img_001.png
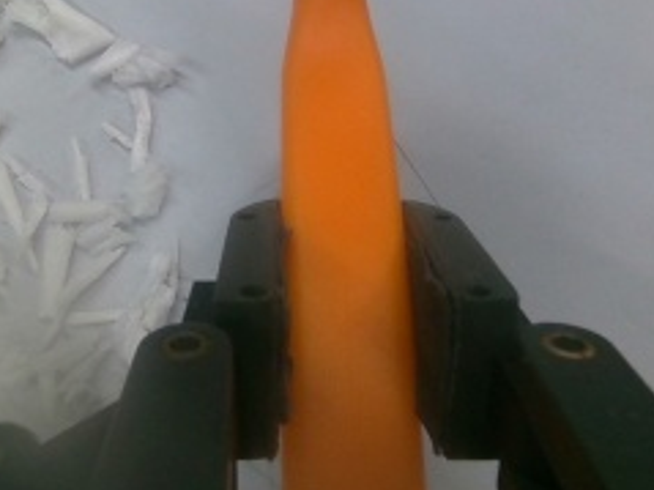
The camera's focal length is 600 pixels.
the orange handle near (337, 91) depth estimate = 3.6 inches
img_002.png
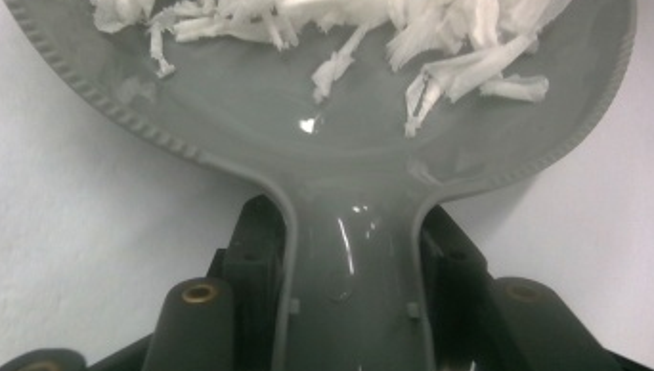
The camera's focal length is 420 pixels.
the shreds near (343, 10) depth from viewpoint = 4.8 inches
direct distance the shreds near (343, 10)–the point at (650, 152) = 5.3 inches
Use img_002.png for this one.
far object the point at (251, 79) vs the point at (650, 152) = the point at (650, 152)
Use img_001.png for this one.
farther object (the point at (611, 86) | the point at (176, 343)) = the point at (611, 86)
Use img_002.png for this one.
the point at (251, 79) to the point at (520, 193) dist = 3.9 inches
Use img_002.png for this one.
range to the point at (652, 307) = 5.9 inches
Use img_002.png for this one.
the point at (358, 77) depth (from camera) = 4.8 inches
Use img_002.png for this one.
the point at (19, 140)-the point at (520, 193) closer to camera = the point at (19, 140)
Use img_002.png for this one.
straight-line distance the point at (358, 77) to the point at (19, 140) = 3.7 inches
